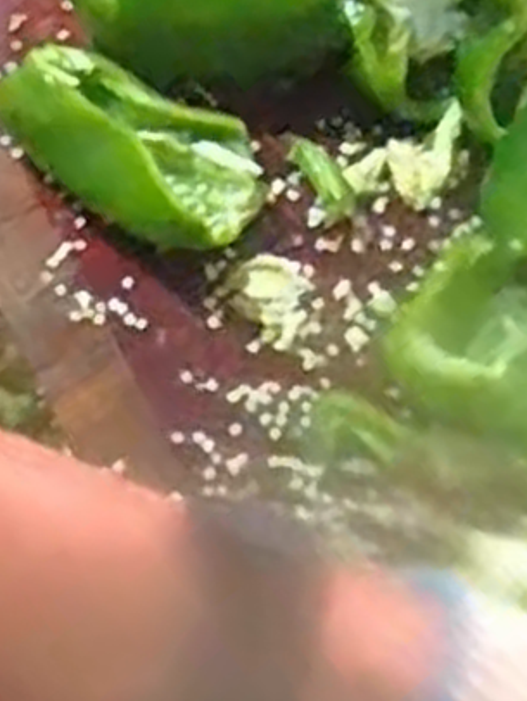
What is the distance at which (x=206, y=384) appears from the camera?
1.530 feet

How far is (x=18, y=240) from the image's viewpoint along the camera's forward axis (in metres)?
0.484

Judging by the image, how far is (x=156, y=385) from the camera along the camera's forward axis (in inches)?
18.38

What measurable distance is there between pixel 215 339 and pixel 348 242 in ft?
0.206

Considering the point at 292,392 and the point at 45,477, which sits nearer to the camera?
the point at 45,477

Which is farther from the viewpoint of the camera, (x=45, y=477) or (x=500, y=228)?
(x=500, y=228)

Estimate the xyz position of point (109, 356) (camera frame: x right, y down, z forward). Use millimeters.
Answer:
(-55, 2, 470)

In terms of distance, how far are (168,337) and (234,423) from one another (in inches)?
1.56

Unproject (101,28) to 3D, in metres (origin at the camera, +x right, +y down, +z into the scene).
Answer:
(-0.062, -0.123, 0.494)

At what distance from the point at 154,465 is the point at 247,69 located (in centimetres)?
16.0

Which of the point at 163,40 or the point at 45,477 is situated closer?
the point at 45,477

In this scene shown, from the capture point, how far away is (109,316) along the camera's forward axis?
0.474 m

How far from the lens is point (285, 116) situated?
1.702 ft

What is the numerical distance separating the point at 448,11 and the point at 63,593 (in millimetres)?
324

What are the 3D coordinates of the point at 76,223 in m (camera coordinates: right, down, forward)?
(-0.069, -0.047, 0.487)

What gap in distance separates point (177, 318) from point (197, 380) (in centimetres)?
2.5

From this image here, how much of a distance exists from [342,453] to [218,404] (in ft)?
0.151

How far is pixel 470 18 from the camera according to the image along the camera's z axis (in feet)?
1.633

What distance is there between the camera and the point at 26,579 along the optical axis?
0.247 metres

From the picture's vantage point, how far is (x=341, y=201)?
1.621 ft

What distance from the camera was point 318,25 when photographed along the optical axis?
502mm
